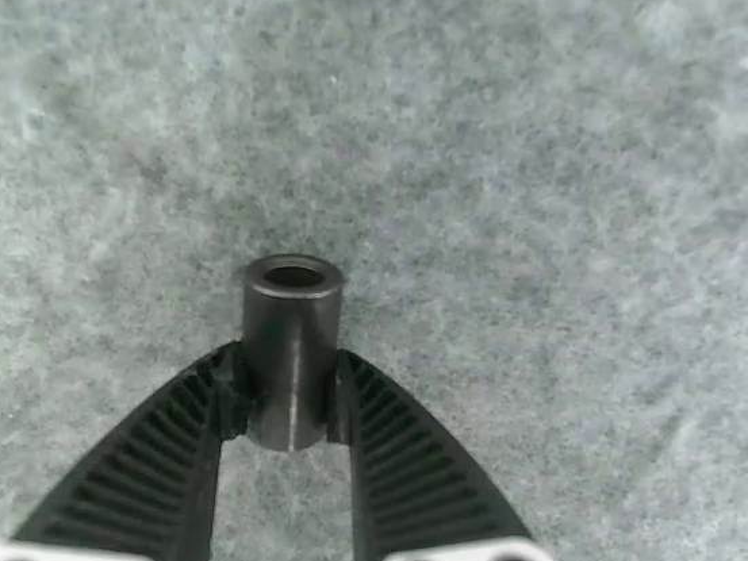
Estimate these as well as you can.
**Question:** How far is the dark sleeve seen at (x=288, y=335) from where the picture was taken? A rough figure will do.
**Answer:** 11 centimetres

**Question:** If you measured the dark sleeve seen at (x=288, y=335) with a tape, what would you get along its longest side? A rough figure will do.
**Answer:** 4 centimetres

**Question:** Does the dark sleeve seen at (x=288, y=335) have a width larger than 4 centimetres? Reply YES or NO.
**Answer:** NO

